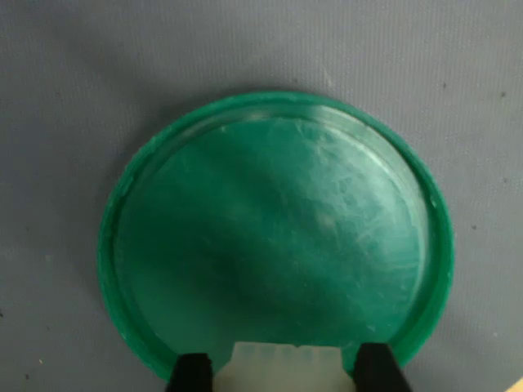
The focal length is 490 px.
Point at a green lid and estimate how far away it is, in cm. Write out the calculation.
Position in the image: (278, 237)
Edge pixels: (99, 240), (451, 228)
Size in the image = sqrt((451 - 99)^2 + (240 - 228)^2) = 352 px
Physical size ≈ 8.9 cm
Distance from the camera = focal length * physical size / size in the image = 490 * 8.9 / 352 = 12.4 cm
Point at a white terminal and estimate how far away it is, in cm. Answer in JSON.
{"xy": [282, 363], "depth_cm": 10.0}
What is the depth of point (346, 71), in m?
0.117
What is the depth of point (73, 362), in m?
0.143
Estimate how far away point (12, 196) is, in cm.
12.7
